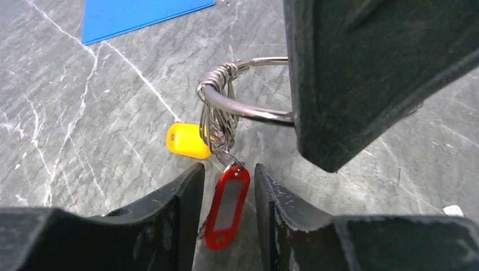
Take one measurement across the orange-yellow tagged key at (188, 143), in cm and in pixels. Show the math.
Real size ≈ 2.2 cm
Opposite edges: (187, 156), (191, 124)
Size in pixels = sqrt((191 - 187)^2 + (156 - 124)^2) = 32 px
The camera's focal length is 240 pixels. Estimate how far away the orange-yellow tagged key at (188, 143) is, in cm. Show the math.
Depth = focal length * real size / size in pixels = 240 * 2.2 / 32 = 16.5 cm
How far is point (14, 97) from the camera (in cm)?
24.7
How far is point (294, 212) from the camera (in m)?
0.074
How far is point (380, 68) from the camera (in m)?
0.051
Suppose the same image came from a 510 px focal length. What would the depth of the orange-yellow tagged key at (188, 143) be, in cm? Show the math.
Depth = focal length * real size / size in pixels = 510 * 2.2 / 32 = 35.1 cm
